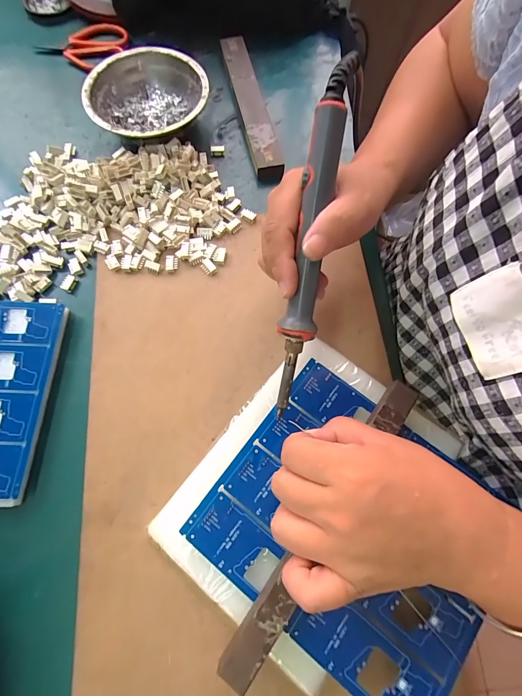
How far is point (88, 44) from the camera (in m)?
0.381
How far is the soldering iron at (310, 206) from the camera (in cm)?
20.7
